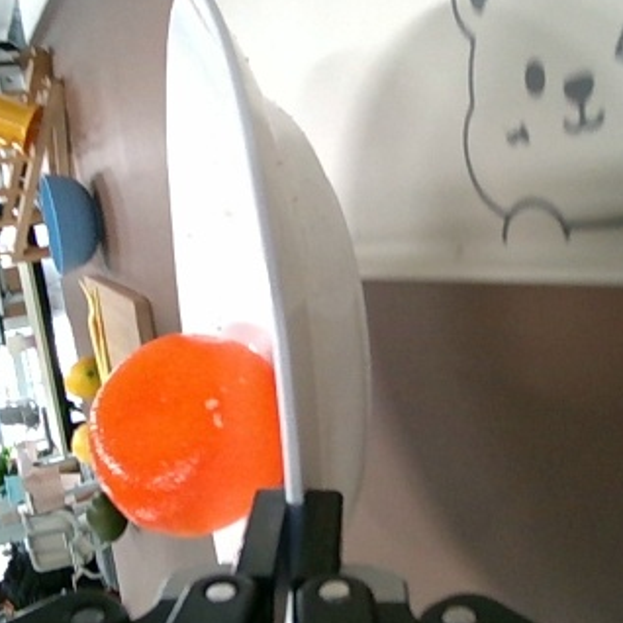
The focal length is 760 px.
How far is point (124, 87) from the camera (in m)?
0.697
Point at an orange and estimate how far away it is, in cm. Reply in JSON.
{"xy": [187, 431], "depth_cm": 24.8}
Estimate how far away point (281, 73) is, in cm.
37.8
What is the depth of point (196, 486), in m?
0.246
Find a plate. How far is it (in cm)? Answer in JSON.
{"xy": [290, 298], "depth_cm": 16.5}
